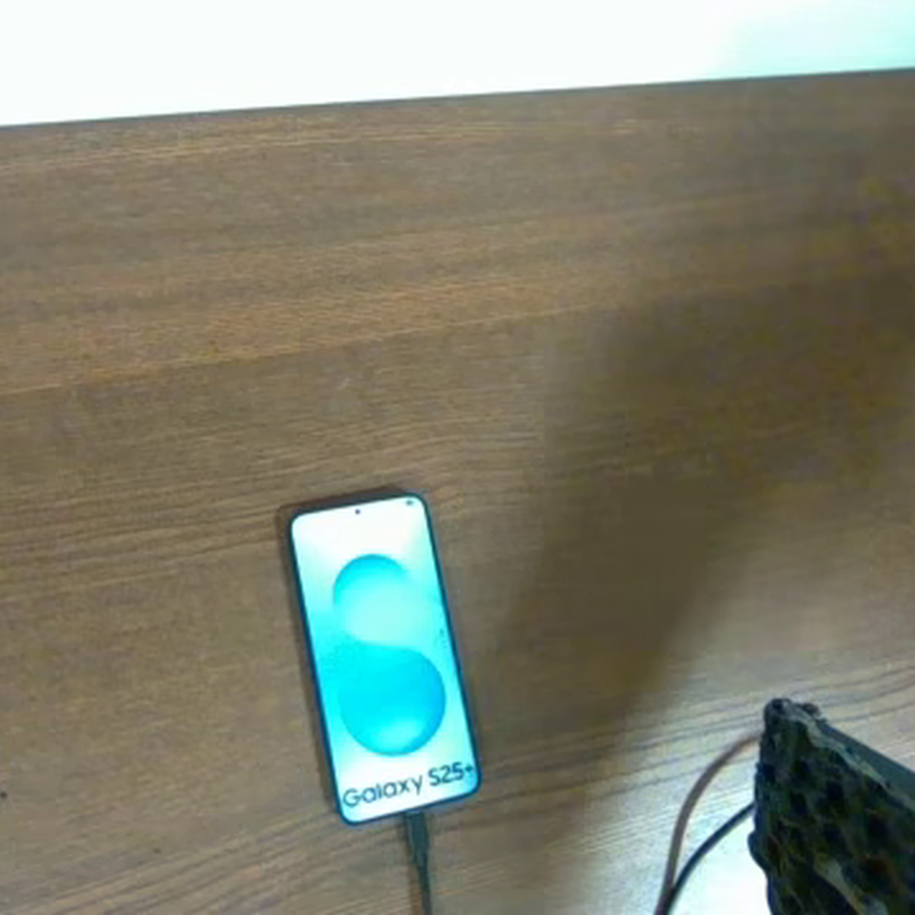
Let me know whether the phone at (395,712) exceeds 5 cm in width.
yes
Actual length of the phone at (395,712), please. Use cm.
It's 15.9 cm long.
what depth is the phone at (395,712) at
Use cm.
It's about 42.0 cm away.
